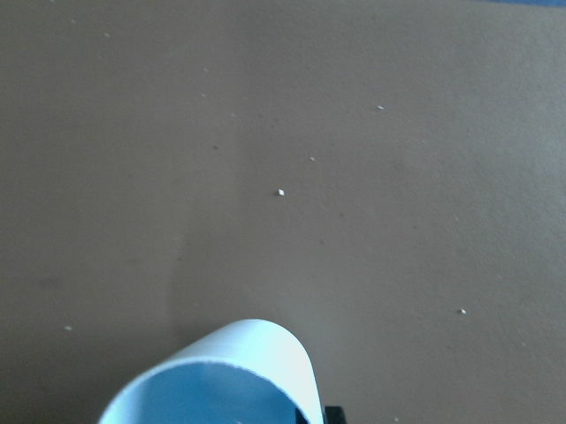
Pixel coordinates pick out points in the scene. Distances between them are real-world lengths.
the point at (68, 111) to the point at (310, 132) straight line: 12.9 centimetres
the point at (156, 166) depth estimate: 21.4 centimetres
camera range to the point at (434, 119): 20.3 centimetres
camera range to the point at (363, 162): 20.6 centimetres
the point at (310, 132) range from camera: 20.8 centimetres
the point at (356, 22) distance to camera: 20.6 centimetres
depth reading for the point at (68, 111): 21.8 centimetres
